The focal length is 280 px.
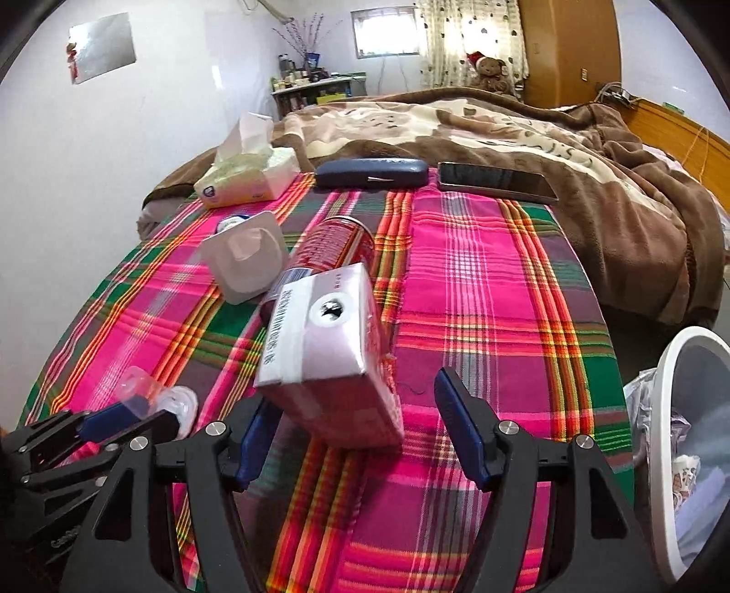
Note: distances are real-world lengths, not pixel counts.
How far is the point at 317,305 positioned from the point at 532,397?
126 millimetres

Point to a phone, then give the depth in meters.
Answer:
[497, 182], 0.297 meters

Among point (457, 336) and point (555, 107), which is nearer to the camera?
point (457, 336)

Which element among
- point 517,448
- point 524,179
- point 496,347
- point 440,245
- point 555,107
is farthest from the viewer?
point 555,107

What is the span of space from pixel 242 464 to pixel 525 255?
24.2cm

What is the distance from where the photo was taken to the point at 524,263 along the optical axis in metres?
0.20

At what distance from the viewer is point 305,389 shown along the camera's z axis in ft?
0.26

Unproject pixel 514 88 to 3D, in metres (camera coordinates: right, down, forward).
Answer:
(1.320, -1.805, 1.560)

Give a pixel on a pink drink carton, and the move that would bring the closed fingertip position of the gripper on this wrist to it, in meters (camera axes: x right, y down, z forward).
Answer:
(329,346), offset (-0.009, -0.024, -0.047)

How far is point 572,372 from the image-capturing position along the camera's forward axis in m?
0.13

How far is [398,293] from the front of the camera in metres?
0.20

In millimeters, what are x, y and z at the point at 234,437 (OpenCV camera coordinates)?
(-37, 40, 72)

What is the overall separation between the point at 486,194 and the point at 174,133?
1676 millimetres

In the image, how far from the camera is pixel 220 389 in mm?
159

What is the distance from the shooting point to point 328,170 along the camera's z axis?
0.34 meters

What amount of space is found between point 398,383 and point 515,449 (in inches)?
3.48

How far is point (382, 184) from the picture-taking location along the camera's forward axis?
0.32 meters

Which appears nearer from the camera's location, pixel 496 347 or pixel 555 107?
pixel 496 347

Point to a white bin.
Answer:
[685, 456]

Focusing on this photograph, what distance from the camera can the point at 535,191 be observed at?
0.28 meters

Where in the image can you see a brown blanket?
(593, 182)
